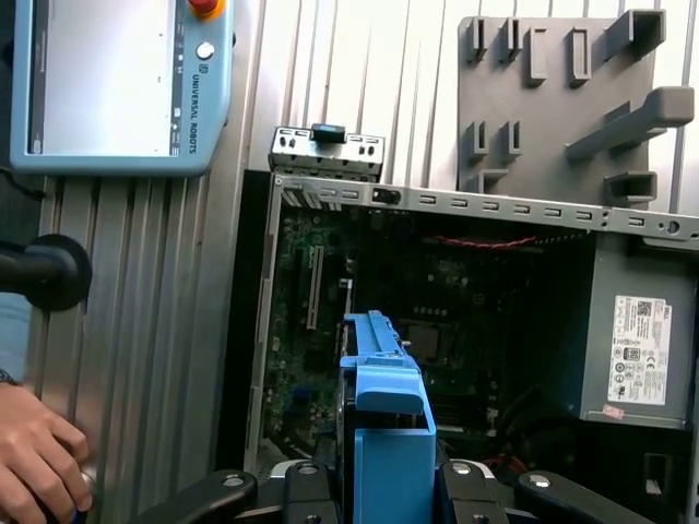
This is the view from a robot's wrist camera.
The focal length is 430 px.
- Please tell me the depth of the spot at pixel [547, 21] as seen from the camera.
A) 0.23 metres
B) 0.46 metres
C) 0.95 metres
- B) 0.46 metres
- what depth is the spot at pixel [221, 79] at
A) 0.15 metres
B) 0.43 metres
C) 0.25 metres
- B) 0.43 metres
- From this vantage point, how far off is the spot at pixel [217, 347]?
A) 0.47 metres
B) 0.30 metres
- A) 0.47 metres
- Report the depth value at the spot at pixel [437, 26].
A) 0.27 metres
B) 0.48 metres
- B) 0.48 metres
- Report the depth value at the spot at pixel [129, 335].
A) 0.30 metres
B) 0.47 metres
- B) 0.47 metres
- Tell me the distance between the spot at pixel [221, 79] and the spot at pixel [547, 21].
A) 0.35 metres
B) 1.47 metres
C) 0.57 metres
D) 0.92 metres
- A) 0.35 metres
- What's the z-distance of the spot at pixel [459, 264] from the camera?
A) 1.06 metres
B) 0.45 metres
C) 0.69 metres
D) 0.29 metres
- B) 0.45 metres
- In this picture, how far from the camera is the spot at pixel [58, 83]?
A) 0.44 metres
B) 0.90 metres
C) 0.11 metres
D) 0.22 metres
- A) 0.44 metres
